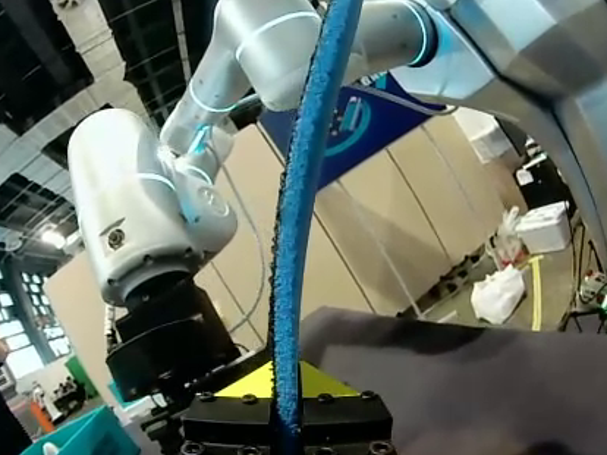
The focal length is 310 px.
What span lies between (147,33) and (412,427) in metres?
5.67

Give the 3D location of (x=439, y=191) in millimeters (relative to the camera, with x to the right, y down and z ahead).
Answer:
(1149, -314, 2442)

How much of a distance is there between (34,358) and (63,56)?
20.393 ft

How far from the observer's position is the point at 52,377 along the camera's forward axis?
4125 millimetres

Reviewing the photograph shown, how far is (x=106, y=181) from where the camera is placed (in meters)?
0.22

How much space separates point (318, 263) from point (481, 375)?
192.0 cm

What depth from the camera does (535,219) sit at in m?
1.76

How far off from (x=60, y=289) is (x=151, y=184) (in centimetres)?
259.3

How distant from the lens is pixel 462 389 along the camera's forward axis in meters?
0.27

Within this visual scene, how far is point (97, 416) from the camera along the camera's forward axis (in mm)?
452

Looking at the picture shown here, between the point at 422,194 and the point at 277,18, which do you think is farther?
the point at 422,194

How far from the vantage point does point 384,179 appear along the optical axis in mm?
2356

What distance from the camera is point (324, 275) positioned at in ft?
7.17

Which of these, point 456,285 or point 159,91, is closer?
point 456,285

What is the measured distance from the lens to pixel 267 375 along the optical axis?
9.7cm

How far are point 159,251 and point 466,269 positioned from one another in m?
2.64

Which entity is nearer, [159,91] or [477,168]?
[477,168]

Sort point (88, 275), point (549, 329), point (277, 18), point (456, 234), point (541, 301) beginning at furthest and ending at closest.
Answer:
point (456, 234)
point (88, 275)
point (541, 301)
point (549, 329)
point (277, 18)

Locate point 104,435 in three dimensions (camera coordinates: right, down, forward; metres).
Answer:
(-0.404, 0.420, 0.429)

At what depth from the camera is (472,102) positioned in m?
0.44

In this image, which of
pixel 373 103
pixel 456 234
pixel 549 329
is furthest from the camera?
pixel 456 234

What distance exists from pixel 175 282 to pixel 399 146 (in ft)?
8.10

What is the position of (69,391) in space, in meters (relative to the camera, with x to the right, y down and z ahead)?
(-4.644, 3.201, 4.205)
